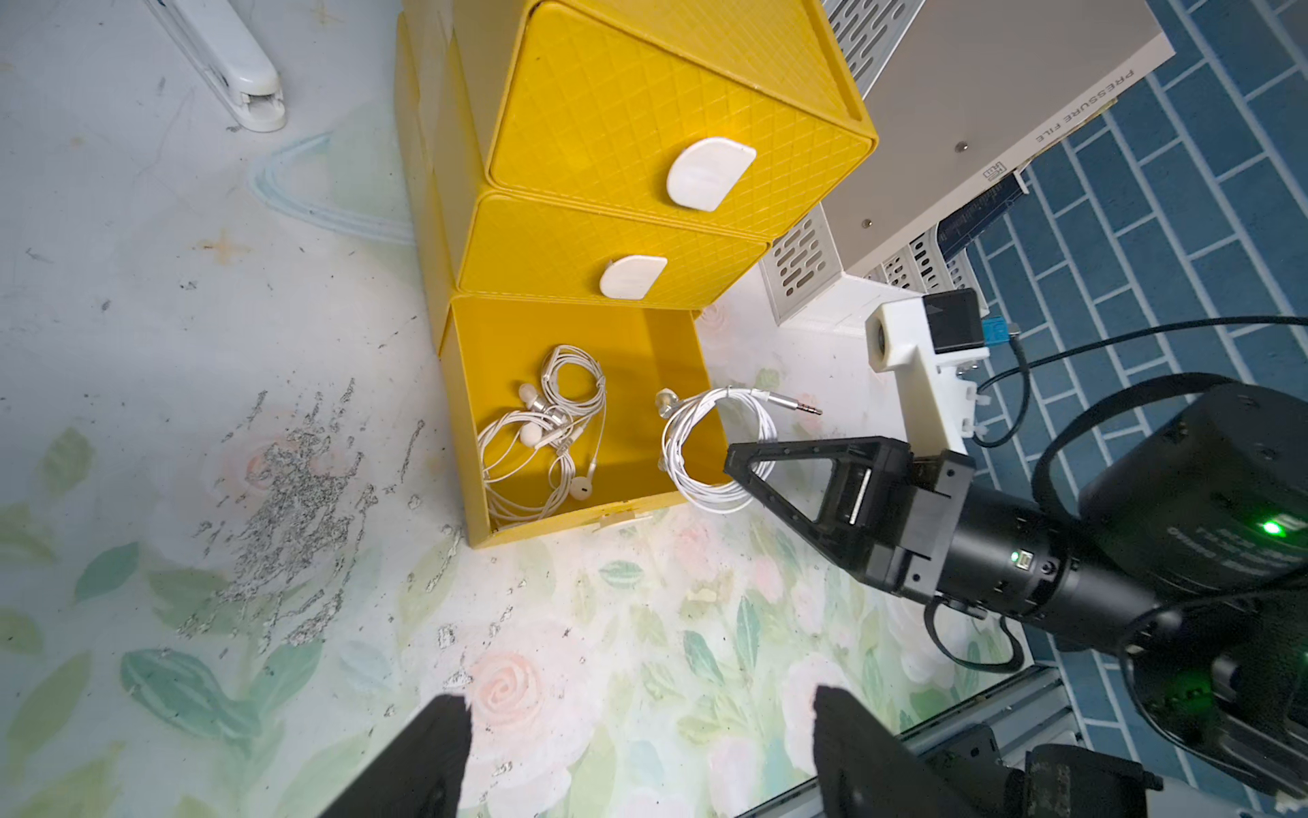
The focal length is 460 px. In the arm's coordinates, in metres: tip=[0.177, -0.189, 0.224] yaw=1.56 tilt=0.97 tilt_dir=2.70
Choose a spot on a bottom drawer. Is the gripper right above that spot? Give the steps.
Bottom drawer: pixel (501, 333)
Spot straight below the gripper: (448, 657)
Offset right in the picture: about 0.007 m
Offset up in the picture: about 0.204 m
Picture right, in the arm's axes = (cos(yaw), sin(yaw)) = (cos(1.56), sin(1.56)) = (0.011, 1.000)
Picture up, in the arm's axes = (-sin(yaw), cos(yaw)) = (-1.000, 0.011)
Move = offset right * picture right + offset up * picture up = 0.007 * (0.011, 1.000) + 0.204 * (-1.000, 0.011) = (-0.204, 0.009) m
Target = tip + move = (0.177, -0.189) + (-0.204, 0.009) = (-0.027, -0.180) m
Distance to move = sqrt((-0.204)^2 + 0.009^2) = 0.204 m
Lined up (within 0.02 m)? 0.204 >= 0.02, so no
